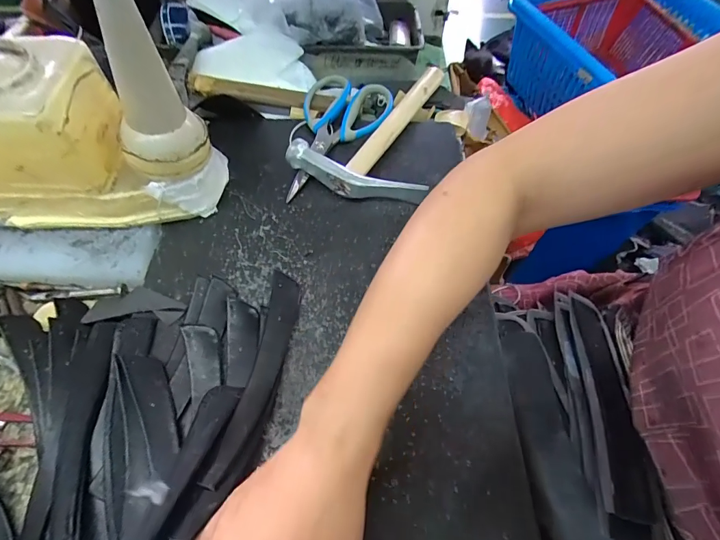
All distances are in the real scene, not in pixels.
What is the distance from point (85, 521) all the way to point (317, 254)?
0.804 feet

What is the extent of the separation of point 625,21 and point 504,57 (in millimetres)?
280

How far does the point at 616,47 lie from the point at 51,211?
1100mm

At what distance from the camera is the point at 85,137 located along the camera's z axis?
1.011ft

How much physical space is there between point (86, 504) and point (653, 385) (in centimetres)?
38.1

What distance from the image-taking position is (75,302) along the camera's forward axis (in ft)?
1.137

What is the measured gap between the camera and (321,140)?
419 mm

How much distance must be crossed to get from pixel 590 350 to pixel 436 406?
136 millimetres

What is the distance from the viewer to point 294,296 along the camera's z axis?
0.332m

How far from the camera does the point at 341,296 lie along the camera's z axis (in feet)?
1.107

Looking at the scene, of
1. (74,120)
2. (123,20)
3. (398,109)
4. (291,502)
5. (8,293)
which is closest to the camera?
(291,502)

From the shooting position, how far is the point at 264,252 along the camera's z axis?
357 millimetres

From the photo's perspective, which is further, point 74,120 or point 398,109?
point 398,109

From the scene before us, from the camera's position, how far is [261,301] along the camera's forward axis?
0.331 m

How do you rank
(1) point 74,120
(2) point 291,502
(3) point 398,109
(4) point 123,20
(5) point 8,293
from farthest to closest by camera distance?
(3) point 398,109 → (5) point 8,293 → (1) point 74,120 → (4) point 123,20 → (2) point 291,502

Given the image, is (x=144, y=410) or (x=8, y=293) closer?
(x=144, y=410)

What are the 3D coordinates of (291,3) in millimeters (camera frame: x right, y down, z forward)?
(-73, -287, 424)

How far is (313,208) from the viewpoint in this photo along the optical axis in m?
0.387

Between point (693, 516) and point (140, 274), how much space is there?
17.19 inches

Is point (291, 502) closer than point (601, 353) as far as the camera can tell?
Yes

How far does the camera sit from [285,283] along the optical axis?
0.334m

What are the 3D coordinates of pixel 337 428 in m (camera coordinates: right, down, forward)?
(-0.012, 0.083, 0.204)

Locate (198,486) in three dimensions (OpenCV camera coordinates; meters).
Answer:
(-0.100, 0.134, 0.240)
